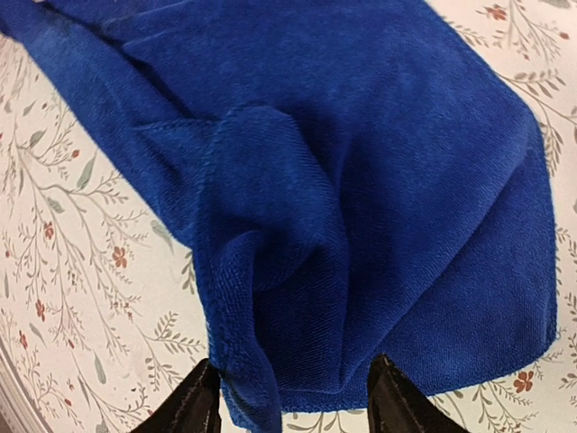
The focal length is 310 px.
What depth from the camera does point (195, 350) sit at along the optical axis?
16.0 centimetres

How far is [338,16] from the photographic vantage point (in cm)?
14.5

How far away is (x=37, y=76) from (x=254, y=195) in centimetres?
28.6

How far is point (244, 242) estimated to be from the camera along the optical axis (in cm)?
11.7

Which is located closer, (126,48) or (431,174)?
(431,174)

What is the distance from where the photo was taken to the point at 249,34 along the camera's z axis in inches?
6.21

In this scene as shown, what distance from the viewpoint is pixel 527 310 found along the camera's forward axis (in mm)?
117

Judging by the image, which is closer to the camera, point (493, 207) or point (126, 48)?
point (493, 207)

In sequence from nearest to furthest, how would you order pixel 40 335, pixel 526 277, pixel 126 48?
pixel 526 277 → pixel 126 48 → pixel 40 335

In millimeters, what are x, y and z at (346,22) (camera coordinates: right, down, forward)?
(31, -106, 144)

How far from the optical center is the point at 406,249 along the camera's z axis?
12.9 cm

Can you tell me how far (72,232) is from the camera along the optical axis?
7.33 inches

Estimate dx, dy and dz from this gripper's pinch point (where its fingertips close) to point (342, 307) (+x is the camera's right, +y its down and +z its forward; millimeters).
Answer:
(21, -12, 35)

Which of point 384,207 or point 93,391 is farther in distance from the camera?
point 93,391

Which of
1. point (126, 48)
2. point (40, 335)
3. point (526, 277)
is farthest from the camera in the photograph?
point (40, 335)

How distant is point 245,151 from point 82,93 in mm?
158

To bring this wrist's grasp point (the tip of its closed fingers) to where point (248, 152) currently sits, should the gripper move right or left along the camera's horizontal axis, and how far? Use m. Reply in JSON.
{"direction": "left", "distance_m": 0.019}

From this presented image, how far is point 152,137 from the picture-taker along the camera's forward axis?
0.163 metres

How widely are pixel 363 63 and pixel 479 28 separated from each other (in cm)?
7.8

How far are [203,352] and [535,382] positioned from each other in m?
0.193

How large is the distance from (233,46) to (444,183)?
13.7 centimetres

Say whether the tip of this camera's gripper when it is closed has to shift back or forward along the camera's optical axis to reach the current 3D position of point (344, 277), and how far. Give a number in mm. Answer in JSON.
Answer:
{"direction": "forward", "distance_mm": 36}

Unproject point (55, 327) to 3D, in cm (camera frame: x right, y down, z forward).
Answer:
(-19.4, 9.4, 19.1)

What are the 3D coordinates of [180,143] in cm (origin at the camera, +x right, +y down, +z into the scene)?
(-5.9, -3.8, 15.6)

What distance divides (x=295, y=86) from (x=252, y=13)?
0.194ft

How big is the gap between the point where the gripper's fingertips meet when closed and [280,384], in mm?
42

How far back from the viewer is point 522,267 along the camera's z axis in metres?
0.121
